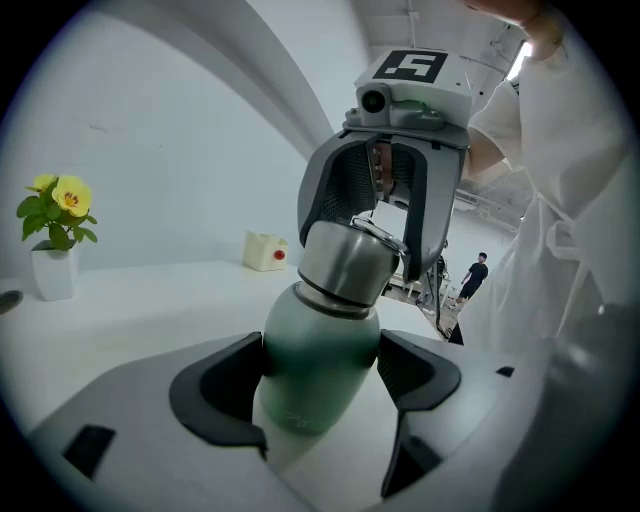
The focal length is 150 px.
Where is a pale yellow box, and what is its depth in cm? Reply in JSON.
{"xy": [258, 249], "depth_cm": 45.5}
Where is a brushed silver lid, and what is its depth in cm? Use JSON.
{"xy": [345, 262], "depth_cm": 7.9}
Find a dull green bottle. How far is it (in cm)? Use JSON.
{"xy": [315, 381], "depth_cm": 7.9}
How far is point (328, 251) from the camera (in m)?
0.082
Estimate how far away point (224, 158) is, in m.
0.416
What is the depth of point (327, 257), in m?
0.082
